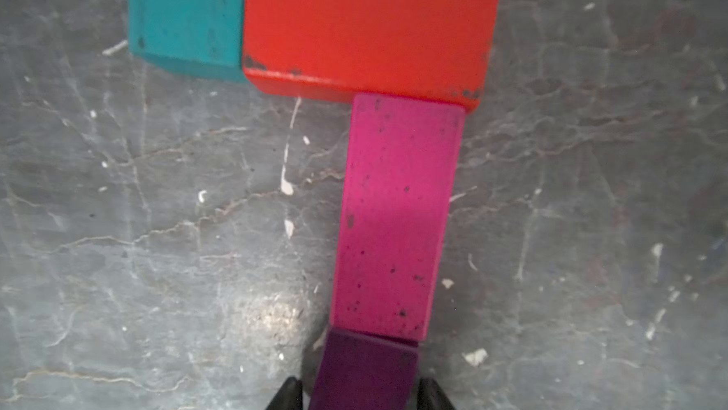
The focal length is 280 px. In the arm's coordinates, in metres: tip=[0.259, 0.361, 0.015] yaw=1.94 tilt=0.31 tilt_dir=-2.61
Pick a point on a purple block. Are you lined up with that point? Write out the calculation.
Purple block: pixel (358, 395)
Spot straight below the gripper: (365, 389)
Offset right in the image ≈ -0.001 m
Offset up in the image ≈ 0.006 m (measured parallel to the ground, though from here the point appears below the landing spot)
Image right, in the arm's axes = (cos(yaw), sin(yaw)) = (cos(1.94), sin(1.94)) = (-0.361, 0.933)
Image up, in the arm's axes = (-sin(yaw), cos(yaw)) = (-0.933, -0.361)
Move = offset right × image right + offset up × image up = -0.001 × (-0.361, 0.933) + 0.006 × (-0.933, -0.361) = (-0.005, -0.003) m
Goal = tip + move = (0.259, 0.361) + (-0.005, -0.003) = (0.254, 0.358) m
Length of the move = √((-0.005)² + (-0.003)²) = 0.006 m
Lined up (within 0.02 m)? 0.006 < 0.02, so yes
